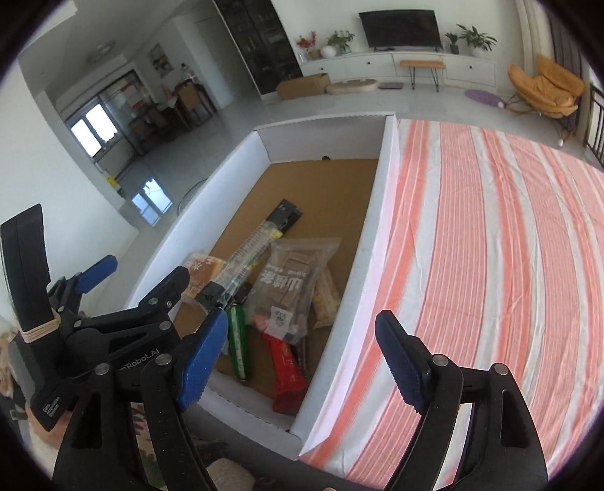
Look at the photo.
I'd like the distance from the camera to the point at (261, 86).
Approx. 2.887m

i need the depth for the point at (271, 163)
Approx. 0.554m

How much distance lies between the point at (264, 375) and the point at (365, 431), point to point?
Approx. 0.140m

I'd like to know how much farther the point at (314, 137) is than the point at (365, 431) from where the camera is.
Approx. 0.282m

what depth is the point at (264, 375) at
Approx. 0.257m

